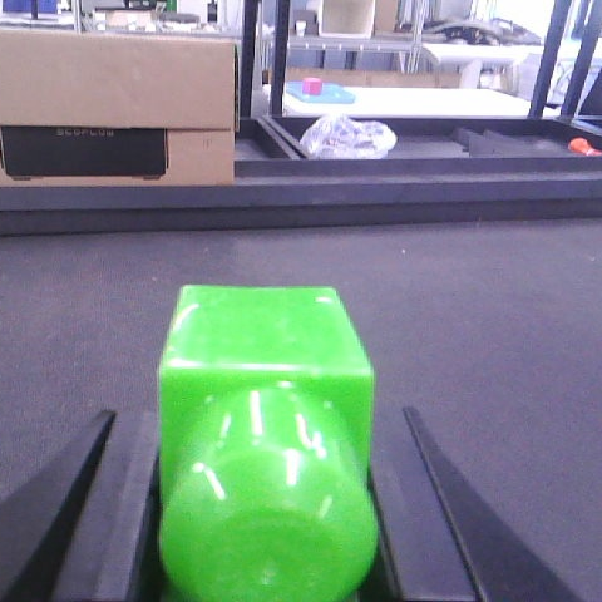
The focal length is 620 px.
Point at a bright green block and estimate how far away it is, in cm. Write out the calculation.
Location: (266, 375)
Opposite edges: (161, 443), (369, 443)
Span in the image = 369 - 161 = 208 px
Real span: about 3.2 cm
Distance = focal length * real span / span in the image = 620 * 3.2 / 208 = 9.5 cm
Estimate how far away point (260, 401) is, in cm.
9.1
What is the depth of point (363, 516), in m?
0.083
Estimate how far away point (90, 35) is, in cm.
85.0
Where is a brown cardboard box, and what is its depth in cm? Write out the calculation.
Location: (93, 90)
Opposite edges: (68, 33), (68, 184)
Span in the image = 184 - 33 = 151 px
Real span: about 20.8 cm
Distance = focal length * real span / span in the image = 620 * 20.8 / 151 = 85.4 cm
